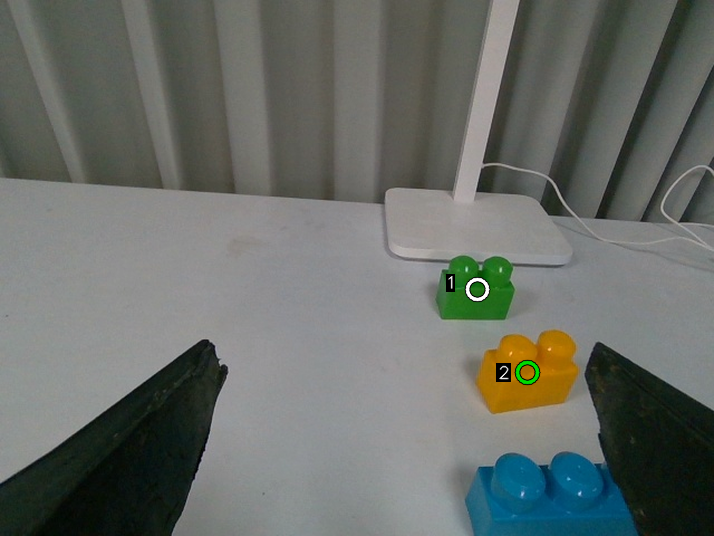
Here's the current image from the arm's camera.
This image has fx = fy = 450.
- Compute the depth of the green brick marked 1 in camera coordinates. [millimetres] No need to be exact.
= 405
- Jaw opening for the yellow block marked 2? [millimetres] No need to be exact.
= 72
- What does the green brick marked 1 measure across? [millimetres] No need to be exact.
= 70
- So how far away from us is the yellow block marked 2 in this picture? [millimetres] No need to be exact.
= 319
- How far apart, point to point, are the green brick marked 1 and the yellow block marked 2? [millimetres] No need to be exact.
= 104
